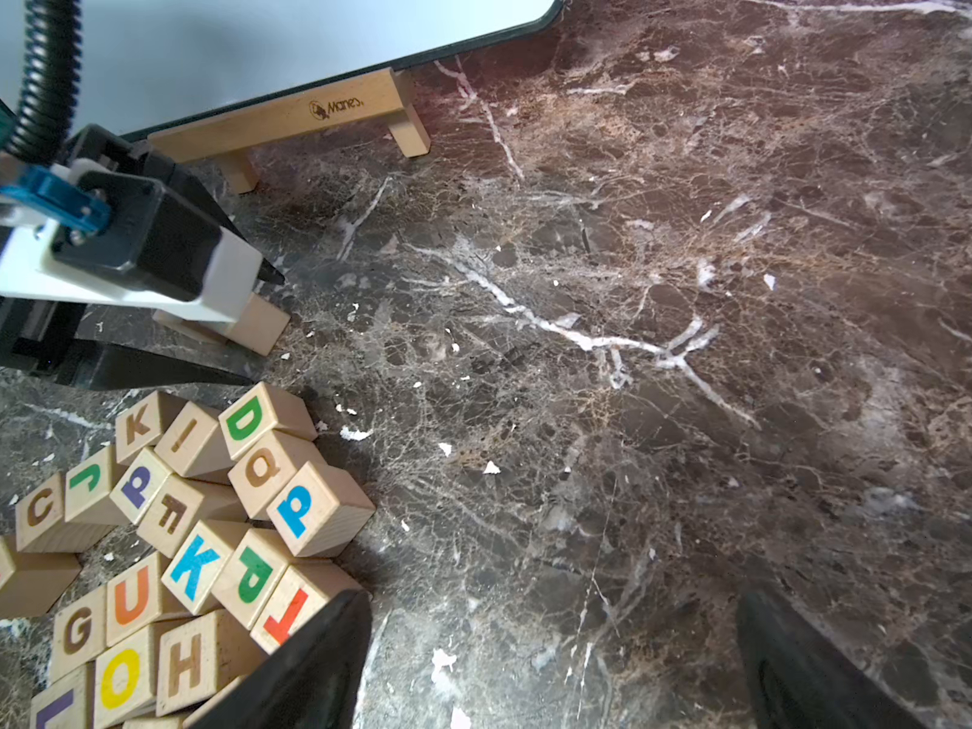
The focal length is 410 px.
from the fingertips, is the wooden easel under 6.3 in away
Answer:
Nope.
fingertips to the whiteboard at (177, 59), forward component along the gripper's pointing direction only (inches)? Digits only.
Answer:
10.1
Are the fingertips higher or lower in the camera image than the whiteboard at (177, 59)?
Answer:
Lower.
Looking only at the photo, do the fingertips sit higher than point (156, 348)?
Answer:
Nope.
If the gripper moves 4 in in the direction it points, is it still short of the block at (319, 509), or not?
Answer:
Nope.
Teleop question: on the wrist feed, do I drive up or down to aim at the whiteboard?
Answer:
up
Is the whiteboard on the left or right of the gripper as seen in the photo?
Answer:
left
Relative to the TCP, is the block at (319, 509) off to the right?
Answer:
Nope.
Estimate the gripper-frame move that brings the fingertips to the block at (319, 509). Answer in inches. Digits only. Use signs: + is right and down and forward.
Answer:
-4.1, 1.8, 3.0
